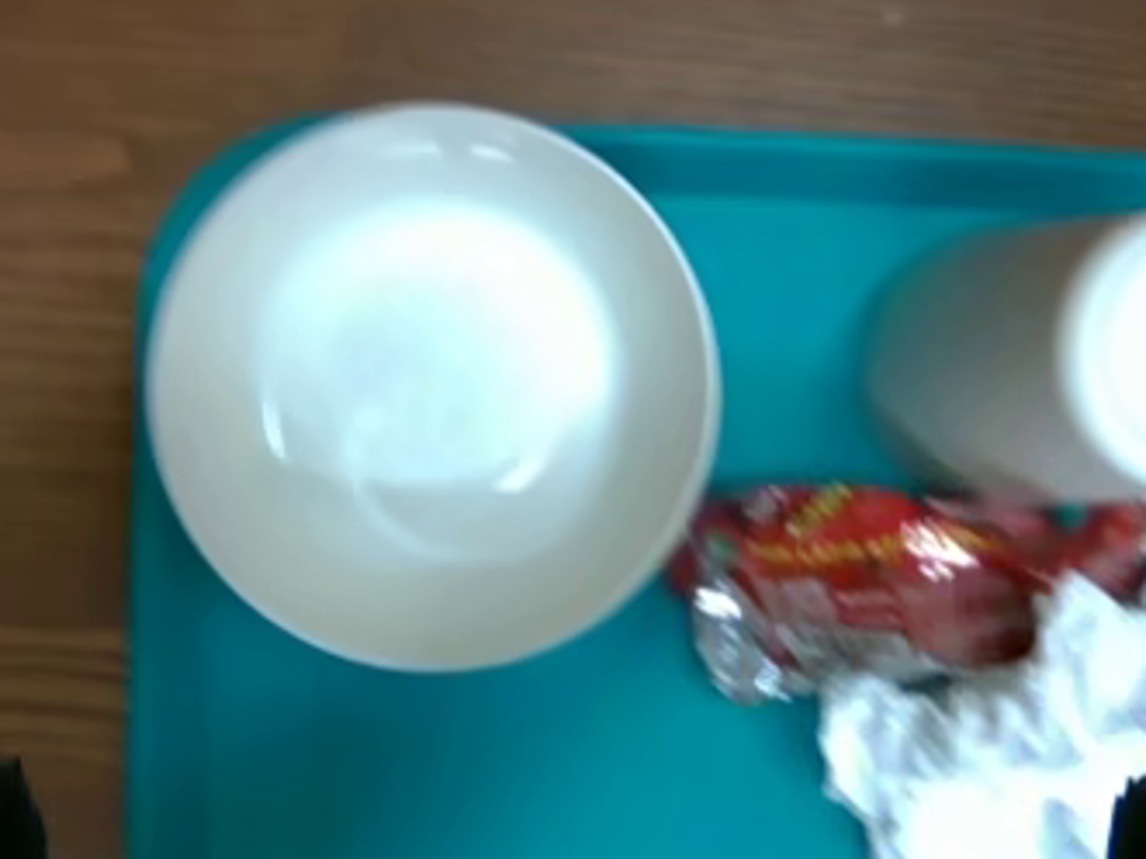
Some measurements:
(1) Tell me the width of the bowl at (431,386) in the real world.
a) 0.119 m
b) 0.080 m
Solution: a
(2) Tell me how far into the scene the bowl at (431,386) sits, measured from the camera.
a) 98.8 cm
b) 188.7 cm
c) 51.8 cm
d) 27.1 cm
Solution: d
